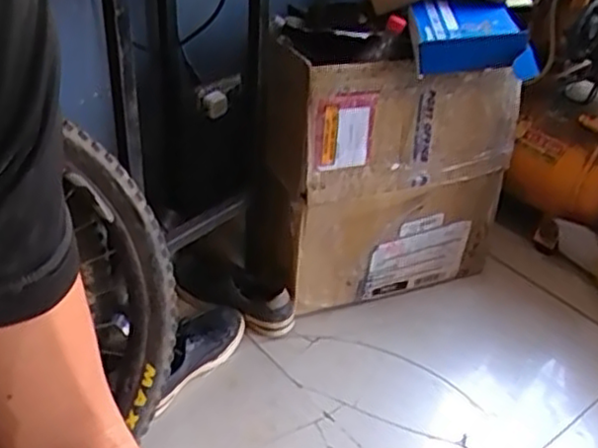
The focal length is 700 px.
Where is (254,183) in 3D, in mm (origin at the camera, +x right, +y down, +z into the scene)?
(-85, -78, 1322)

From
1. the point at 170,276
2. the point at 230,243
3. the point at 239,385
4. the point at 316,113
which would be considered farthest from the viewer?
the point at 230,243

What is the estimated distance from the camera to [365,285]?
1.331 meters

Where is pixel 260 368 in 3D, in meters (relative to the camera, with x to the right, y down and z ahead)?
(-0.070, 0.262, 1.256)

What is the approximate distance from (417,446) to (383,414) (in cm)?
7.8

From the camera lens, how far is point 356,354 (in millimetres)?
1287

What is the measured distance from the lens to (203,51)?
1.237 m

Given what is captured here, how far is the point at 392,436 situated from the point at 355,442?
65 millimetres

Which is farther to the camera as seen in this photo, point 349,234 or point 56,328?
point 349,234

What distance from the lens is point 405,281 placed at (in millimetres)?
1399

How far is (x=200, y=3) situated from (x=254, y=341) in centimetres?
61.4

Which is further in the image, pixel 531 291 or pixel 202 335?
pixel 531 291

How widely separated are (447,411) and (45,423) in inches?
39.50

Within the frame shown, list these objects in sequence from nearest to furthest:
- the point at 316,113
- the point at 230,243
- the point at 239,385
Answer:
the point at 316,113 → the point at 239,385 → the point at 230,243

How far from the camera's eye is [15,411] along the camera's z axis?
293 mm

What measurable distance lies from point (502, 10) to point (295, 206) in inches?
18.43

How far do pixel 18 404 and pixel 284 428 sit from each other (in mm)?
910

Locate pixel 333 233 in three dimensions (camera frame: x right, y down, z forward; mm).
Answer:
(62, 17, 1255)

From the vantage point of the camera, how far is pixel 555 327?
4.653ft

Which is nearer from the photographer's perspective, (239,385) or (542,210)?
(239,385)

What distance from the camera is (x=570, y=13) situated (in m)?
1.320

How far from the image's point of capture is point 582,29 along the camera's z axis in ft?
4.423

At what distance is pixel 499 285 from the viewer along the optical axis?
1.506 meters
